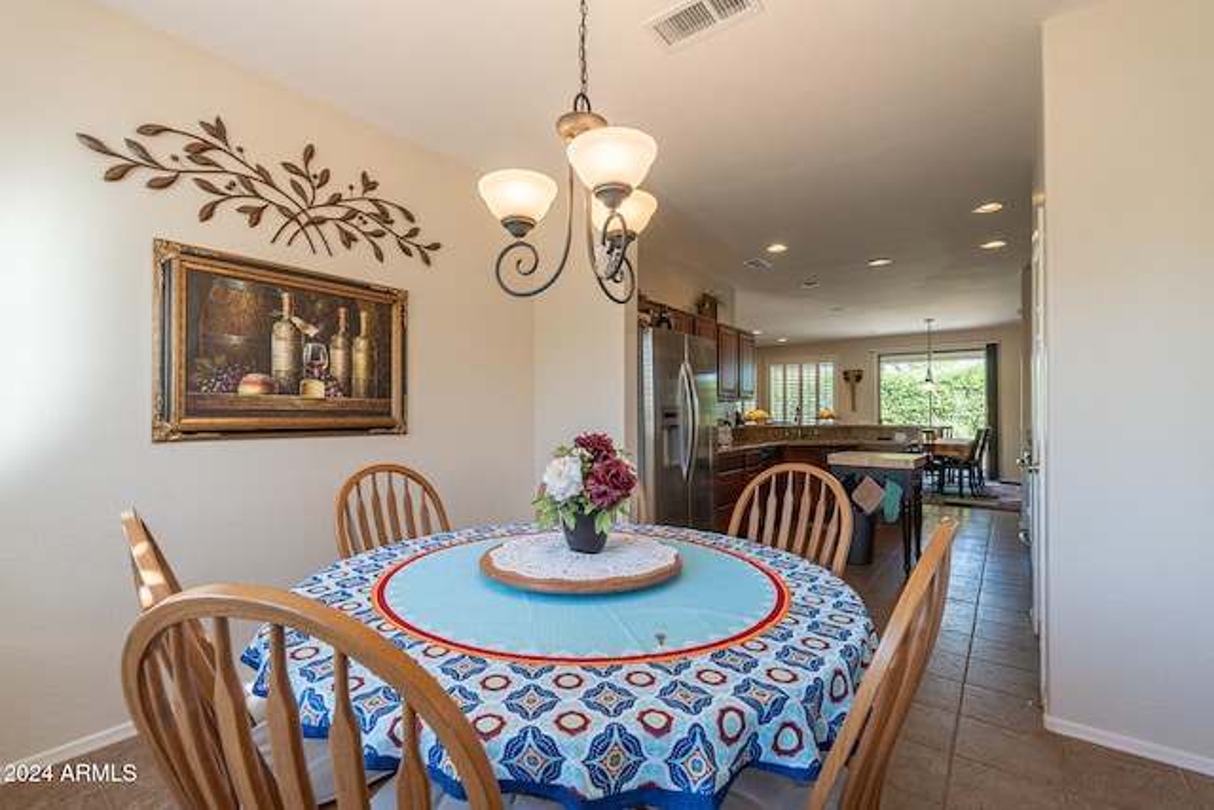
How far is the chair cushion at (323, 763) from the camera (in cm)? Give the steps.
Edge pixels: (260, 722), (381, 783)
True size ≈ 27.6 cm
Apparent size = √((381 − 260)² + (783 − 722)²) = 136 px
Focal length ≈ 540 px
Depth = focal length × true size / apparent size = 540 × 27.6 / 136 = 109.6 cm
